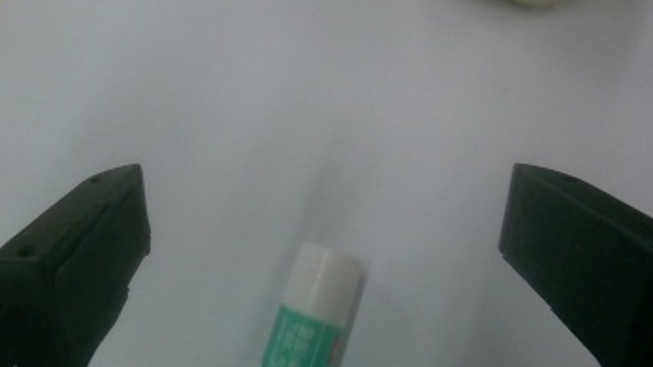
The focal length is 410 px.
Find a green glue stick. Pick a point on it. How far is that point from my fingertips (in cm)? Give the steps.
Where the fingertips would meet: at (317, 183), depth ≈ 11.4 cm
Green glue stick: at (305, 347), depth ≈ 14.5 cm
Ahead = object depth - fingertip depth = 14.5 - 11.4 = 3.1 cm
Right of the fingertips ≈ -0.1 cm
Down from the fingertips ≈ 6.0 cm
Total distance = √(ahead² + right² + down²) = √(3.1² + (-0.1)² + 6.0²) = 6.8 cm
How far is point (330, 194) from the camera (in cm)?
18.7
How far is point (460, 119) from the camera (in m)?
0.188
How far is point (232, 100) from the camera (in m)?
0.211
